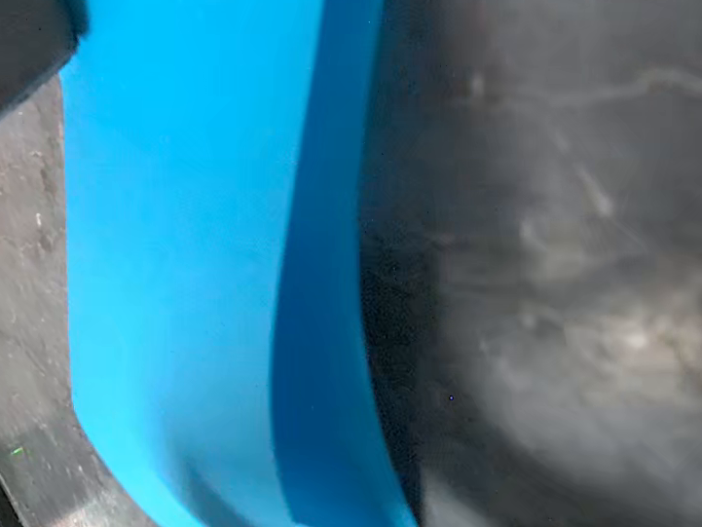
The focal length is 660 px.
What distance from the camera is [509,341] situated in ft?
0.24

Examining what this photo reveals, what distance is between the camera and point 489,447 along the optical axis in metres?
0.08

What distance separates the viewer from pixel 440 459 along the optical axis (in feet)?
0.29

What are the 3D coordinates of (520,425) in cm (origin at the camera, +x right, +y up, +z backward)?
(1.7, -1.6, -7.6)

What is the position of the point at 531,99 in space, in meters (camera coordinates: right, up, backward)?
(0.015, 0.014, -0.062)

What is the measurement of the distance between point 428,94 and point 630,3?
20mm

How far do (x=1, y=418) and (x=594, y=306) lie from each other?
338 mm

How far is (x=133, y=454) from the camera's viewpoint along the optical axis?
0.15 m

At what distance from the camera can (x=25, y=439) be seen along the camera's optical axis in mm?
287

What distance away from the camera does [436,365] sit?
0.08 metres

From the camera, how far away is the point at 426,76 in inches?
2.69

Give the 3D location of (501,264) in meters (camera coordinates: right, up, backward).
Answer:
(0.014, 0.000, -0.070)

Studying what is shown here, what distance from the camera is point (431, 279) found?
0.08m

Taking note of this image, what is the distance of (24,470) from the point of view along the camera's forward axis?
0.31m

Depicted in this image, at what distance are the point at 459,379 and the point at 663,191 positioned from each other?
0.104ft
